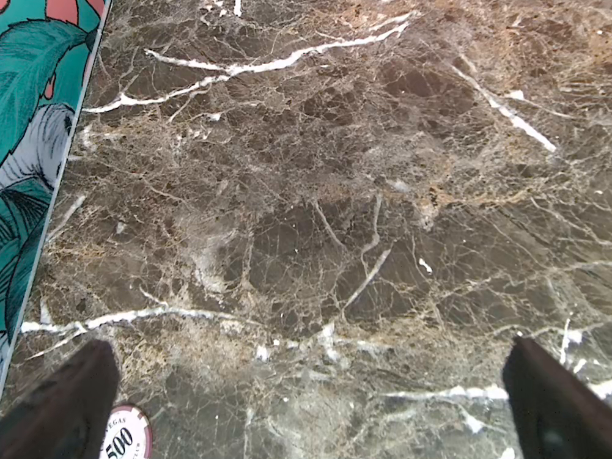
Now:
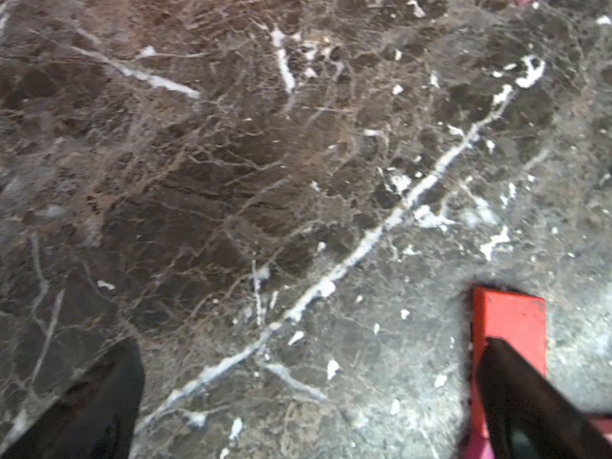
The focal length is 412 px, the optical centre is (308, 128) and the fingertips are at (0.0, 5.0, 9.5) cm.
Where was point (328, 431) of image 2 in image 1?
out of view
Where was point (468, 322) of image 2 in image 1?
out of view
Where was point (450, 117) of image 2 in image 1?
out of view
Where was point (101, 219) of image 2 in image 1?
[437, 211]
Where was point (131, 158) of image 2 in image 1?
[476, 175]
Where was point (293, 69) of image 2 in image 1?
out of view
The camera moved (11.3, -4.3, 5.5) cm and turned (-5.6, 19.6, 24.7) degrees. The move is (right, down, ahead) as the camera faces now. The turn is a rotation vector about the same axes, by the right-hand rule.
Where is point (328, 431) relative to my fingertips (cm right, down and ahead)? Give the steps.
In image 1: out of view, so can't triangulate
Depth by eye ~ 20.4 cm
Right of the camera ~ 1.0 cm
Down from the camera ~ 14.1 cm
Offset = (right, down, depth) - fingertips = (1.0, 14.1, 20.4) - (0.0, 5.0, 9.5) = (1.0, 9.1, 10.9) cm
Is that point where the fingertips would close? no
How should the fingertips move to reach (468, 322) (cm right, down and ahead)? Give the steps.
In image 1: out of view, so can't triangulate
Depth by eye ~ 21.4 cm
Right of the camera ~ 8.4 cm
Down from the camera ~ 9.5 cm
Offset = (right, down, depth) - fingertips = (8.4, 9.5, 21.4) - (0.0, 5.0, 9.5) = (8.4, 4.5, 11.9) cm
Is that point where the fingertips would close? no
